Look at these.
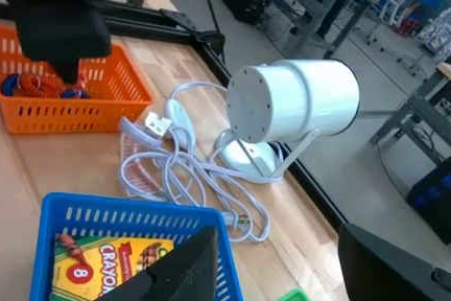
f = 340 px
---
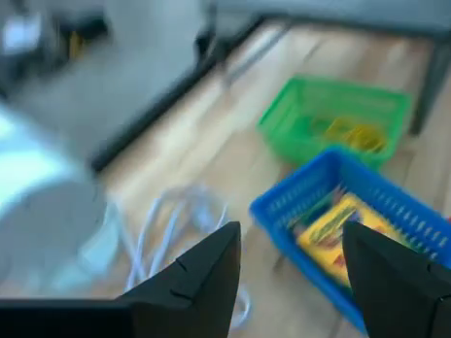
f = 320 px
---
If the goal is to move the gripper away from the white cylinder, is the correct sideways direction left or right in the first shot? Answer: left
